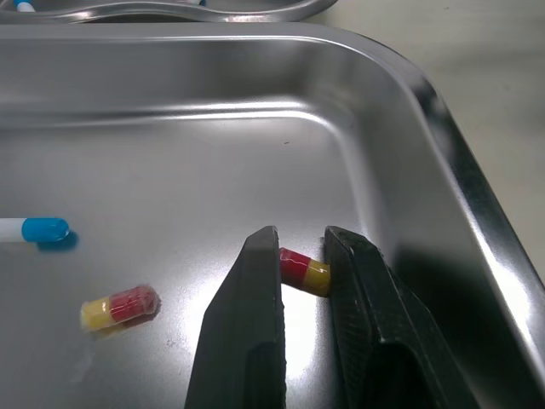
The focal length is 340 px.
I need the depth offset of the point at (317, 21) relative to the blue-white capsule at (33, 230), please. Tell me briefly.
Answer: The point at (317, 21) sits 6.4 cm further back.
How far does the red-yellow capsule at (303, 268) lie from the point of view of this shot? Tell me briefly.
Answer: About 9.5 cm.
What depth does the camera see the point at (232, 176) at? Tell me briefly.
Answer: Roughly 11.4 cm.
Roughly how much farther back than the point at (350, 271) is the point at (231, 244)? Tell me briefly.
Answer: Looks like 2.5 cm.
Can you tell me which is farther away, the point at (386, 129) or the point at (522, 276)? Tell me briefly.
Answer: The point at (386, 129), I'd say.
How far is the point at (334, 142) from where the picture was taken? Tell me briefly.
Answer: That's 12.2 cm.
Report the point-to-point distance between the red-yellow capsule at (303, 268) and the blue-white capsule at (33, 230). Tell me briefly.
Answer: It's about 8.0 cm.
